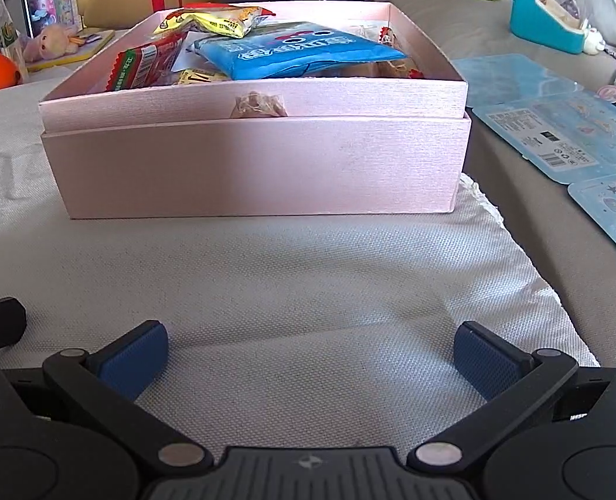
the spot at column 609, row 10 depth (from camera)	87.9 cm.
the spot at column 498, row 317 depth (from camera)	15.7 cm.
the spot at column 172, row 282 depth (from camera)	17.6 cm.
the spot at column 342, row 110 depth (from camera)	17.2 cm.
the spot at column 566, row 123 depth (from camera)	47.9 cm.
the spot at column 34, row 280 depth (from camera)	17.4 cm.
